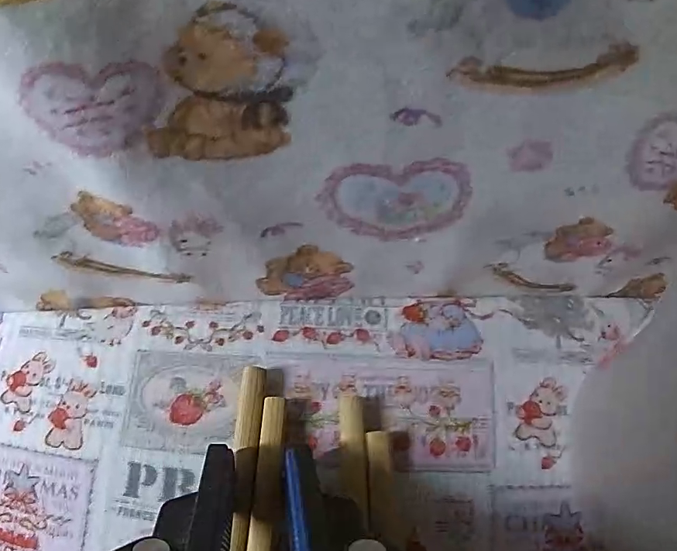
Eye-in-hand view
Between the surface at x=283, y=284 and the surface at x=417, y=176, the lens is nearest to the surface at x=417, y=176.
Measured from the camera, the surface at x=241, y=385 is 5.5 inches away.
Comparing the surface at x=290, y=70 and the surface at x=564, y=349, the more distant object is the surface at x=564, y=349.
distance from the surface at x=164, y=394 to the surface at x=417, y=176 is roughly 3.9 inches
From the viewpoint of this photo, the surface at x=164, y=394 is 5.5 inches away.
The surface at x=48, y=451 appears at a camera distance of 5.0 inches.
